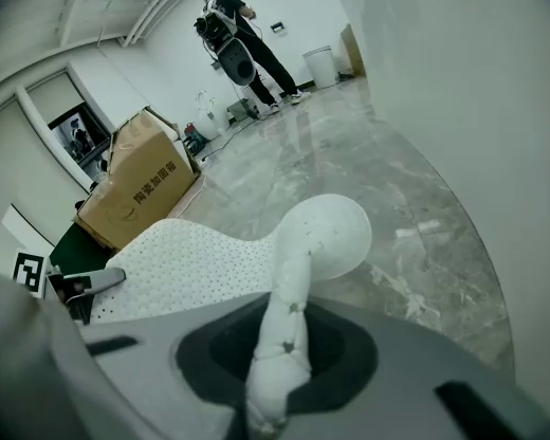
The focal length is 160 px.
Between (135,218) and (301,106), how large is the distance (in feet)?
5.158

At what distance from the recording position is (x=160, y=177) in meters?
0.903

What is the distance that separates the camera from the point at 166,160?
3.001ft

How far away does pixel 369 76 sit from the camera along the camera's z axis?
0.482m

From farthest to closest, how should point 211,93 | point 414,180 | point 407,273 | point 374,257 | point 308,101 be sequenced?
point 211,93 > point 308,101 > point 414,180 > point 374,257 > point 407,273

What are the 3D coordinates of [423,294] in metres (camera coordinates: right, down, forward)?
(0.234, 0.121, 0.183)

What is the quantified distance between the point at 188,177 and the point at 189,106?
2.462 metres

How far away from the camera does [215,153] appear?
1.456 meters

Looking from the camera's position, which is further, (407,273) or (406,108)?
(406,108)

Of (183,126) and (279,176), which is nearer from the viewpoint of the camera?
(279,176)

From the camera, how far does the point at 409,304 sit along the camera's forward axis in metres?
0.187

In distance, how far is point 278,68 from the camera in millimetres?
1216

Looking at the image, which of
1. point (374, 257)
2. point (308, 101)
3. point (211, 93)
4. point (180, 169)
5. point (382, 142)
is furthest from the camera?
point (211, 93)

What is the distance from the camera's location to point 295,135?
810 mm

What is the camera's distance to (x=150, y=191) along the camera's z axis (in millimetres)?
865

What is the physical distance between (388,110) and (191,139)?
2.889 m

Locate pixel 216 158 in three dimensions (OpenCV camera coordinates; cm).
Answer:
(-51.9, -54.0, 130.8)

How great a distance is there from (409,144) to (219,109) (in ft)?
9.105

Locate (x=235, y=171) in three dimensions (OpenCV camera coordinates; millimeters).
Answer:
(-223, -268, 857)

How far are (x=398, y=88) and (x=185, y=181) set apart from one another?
1275mm

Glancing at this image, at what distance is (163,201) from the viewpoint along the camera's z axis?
94.8 cm

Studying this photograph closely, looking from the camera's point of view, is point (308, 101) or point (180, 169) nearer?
point (180, 169)

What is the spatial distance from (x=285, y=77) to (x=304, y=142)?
122.4 cm
